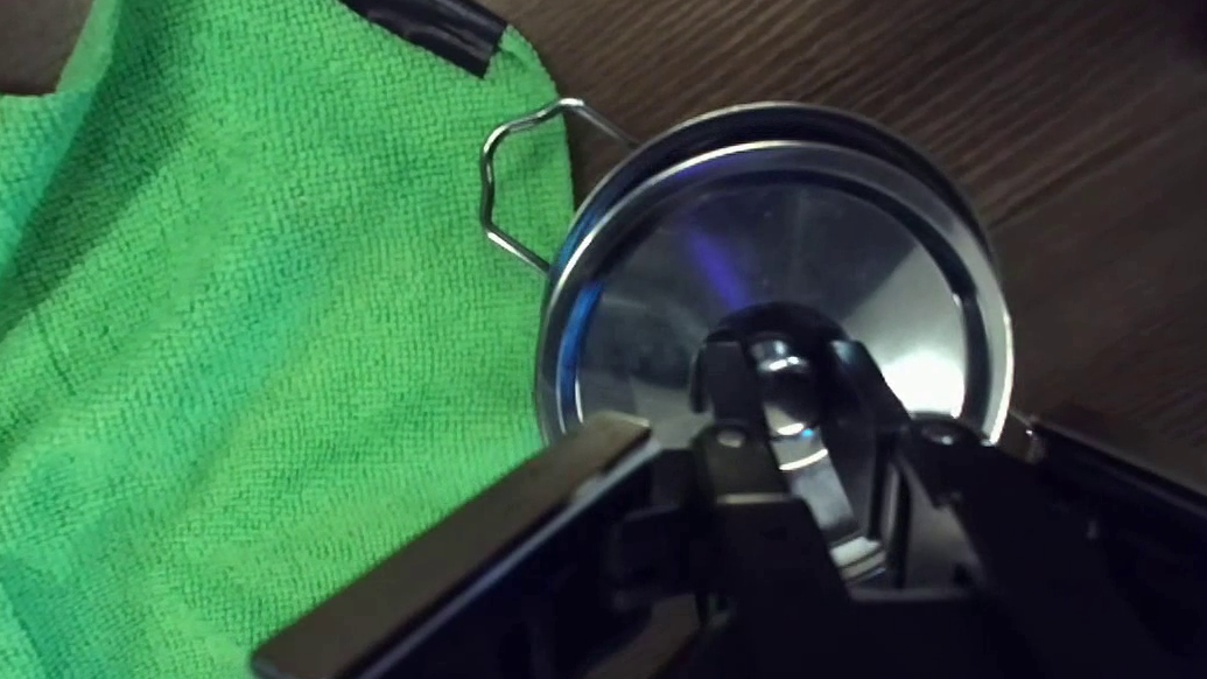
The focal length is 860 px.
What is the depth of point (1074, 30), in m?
0.202
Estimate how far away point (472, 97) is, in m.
0.203
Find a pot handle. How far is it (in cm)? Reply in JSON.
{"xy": [566, 105], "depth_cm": 20.4}
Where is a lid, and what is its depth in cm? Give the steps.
Location: (799, 224)
Edge pixels: (548, 296), (998, 286)
Size in the image = √((998 − 548)² + (296 − 286)²) = 450 px
True size ≈ 9.8 cm
Distance from the camera = focal length × true size / size in the image = 860 × 9.8 / 450 = 18.7 cm
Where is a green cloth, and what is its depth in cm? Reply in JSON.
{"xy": [224, 312], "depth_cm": 20.2}
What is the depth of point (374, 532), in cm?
23.1
